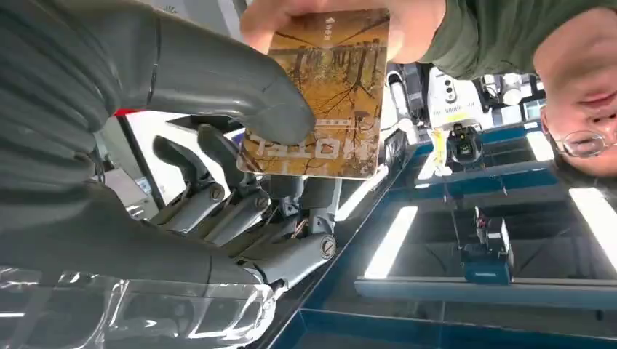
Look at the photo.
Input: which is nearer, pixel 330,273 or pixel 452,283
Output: pixel 452,283
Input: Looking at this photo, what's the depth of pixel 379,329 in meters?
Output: 2.19
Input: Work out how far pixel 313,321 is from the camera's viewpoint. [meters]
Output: 2.39
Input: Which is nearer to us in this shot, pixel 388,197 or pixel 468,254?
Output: pixel 468,254
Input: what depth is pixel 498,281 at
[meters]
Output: 2.02
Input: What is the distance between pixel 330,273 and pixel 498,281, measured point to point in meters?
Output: 1.24
